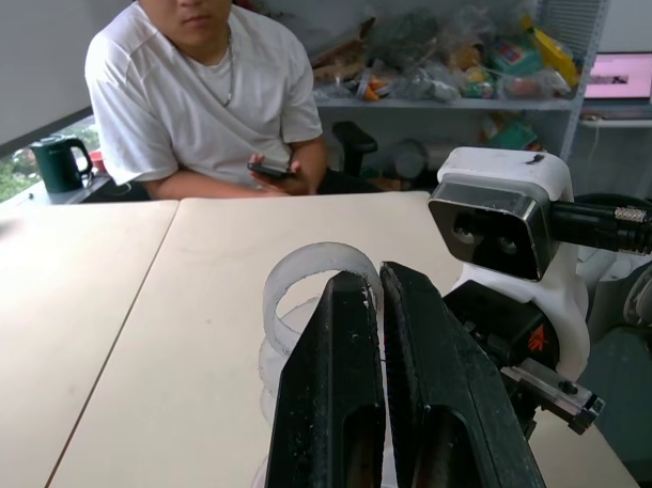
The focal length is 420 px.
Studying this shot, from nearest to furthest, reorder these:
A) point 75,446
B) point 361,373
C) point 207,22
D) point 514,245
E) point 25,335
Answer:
1. point 361,373
2. point 514,245
3. point 75,446
4. point 25,335
5. point 207,22

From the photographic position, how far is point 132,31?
0.776 meters

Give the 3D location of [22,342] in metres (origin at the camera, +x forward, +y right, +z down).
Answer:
(0.376, -0.272, 0.089)

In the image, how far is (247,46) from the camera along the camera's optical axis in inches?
34.20

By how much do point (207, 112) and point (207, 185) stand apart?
14.9 cm

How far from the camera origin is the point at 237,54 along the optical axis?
86.1cm

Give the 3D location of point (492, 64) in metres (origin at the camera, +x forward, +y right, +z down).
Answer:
(1.484, 0.592, -0.641)

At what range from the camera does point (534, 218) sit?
138mm

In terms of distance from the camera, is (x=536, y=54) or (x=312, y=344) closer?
(x=312, y=344)

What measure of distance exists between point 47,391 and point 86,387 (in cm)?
2.8

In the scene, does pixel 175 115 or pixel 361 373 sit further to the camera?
pixel 175 115

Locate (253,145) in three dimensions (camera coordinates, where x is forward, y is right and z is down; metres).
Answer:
(0.927, -0.158, -0.216)

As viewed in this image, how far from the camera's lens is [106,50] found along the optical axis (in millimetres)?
770

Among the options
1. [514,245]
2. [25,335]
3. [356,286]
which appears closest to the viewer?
[356,286]

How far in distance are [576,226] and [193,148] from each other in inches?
33.51

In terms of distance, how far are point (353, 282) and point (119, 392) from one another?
1.035 feet

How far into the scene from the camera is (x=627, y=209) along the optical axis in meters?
0.130

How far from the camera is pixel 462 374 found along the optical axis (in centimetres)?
6.4

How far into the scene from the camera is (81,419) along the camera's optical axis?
30.9cm

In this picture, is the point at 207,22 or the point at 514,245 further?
the point at 207,22

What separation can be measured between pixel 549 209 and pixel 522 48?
1.598 metres

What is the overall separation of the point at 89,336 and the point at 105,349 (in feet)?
0.087

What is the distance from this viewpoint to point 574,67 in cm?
138.1
